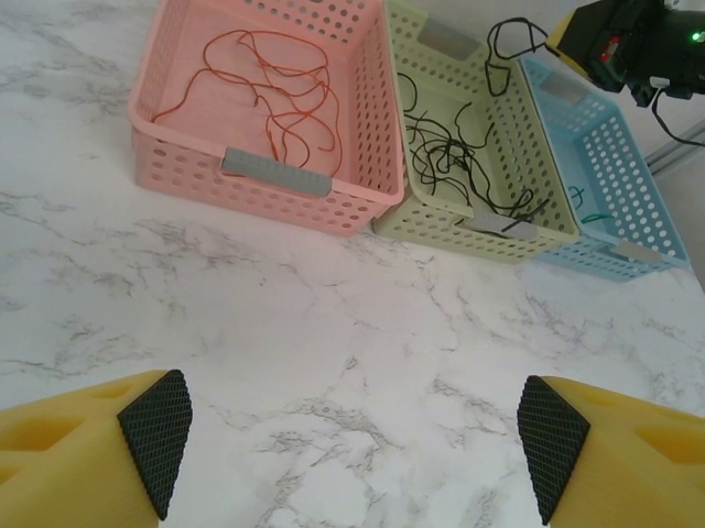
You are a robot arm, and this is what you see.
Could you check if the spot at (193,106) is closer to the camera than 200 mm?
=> no
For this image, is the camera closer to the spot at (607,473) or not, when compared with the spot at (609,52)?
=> yes
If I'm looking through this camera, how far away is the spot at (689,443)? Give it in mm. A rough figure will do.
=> Roughly 68 mm.
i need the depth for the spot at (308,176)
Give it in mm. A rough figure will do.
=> Estimated at 317 mm.
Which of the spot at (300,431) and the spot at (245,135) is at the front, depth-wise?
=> The spot at (300,431) is nearer the lens.
